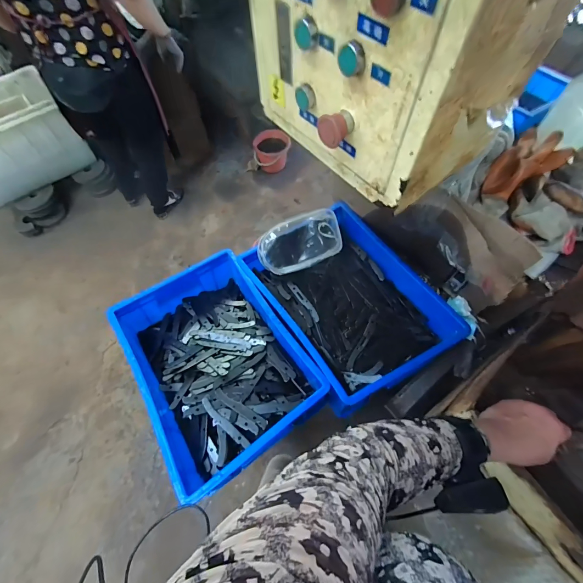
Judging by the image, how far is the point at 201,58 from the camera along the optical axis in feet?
5.593

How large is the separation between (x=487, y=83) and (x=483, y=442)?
384 mm

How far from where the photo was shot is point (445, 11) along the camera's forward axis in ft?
0.735

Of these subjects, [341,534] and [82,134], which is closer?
[341,534]

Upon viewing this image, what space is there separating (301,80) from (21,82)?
218.2 centimetres

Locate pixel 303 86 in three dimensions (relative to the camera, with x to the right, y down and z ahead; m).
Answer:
(0.015, -0.258, 0.381)

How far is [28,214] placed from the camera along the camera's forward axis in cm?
168.6

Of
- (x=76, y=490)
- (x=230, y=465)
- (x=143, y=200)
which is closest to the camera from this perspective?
(x=230, y=465)

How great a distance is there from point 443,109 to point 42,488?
5.324 ft

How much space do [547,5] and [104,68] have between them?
1.297 m

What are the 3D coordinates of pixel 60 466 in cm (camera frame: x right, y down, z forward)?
(-87.5, 66.1, 115.7)

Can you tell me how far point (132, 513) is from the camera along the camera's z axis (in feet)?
3.521

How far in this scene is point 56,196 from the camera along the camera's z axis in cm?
172.5

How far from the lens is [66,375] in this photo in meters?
1.287

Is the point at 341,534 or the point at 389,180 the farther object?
the point at 389,180

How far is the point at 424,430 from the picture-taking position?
34.2 cm

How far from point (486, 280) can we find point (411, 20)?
0.413m

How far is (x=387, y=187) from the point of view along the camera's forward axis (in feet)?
1.251

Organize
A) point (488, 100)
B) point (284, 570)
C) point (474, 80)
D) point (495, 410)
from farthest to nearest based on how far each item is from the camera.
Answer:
point (495, 410) → point (488, 100) → point (474, 80) → point (284, 570)

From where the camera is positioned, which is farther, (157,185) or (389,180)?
(157,185)

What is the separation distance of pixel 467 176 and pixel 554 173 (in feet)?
0.635

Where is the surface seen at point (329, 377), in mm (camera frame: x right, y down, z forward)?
(68, 156, 563)

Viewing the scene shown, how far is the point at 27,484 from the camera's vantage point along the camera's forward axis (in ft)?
3.776
